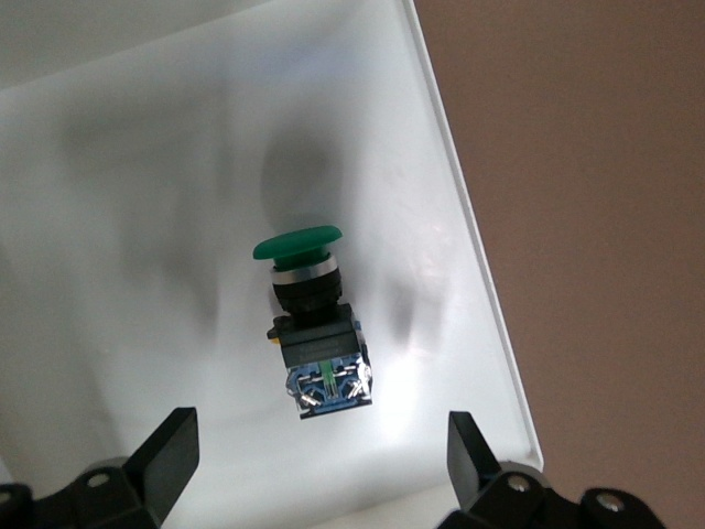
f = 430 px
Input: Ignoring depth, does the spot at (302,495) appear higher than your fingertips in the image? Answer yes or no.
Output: No.
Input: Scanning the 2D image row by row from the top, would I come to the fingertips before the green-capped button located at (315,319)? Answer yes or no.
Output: No.
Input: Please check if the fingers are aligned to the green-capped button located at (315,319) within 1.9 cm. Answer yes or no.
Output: No.
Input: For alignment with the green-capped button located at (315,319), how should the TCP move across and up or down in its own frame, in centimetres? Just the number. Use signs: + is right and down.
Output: [-0.6, -3.4]
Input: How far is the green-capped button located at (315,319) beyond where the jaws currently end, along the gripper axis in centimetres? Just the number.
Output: 2.6
